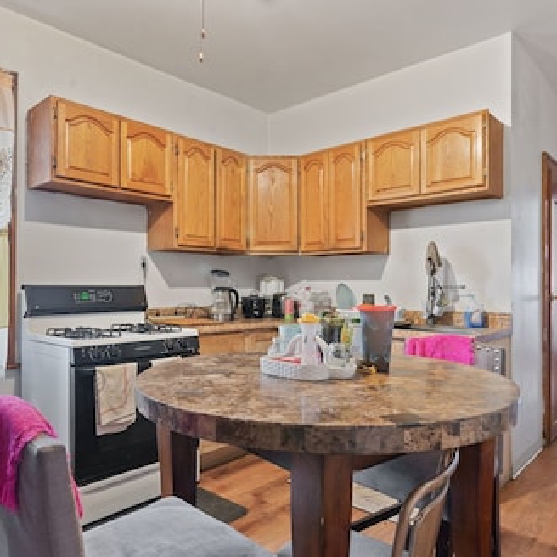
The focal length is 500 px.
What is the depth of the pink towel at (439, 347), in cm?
192.4
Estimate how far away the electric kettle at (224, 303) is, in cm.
391.8
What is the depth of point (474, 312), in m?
3.203
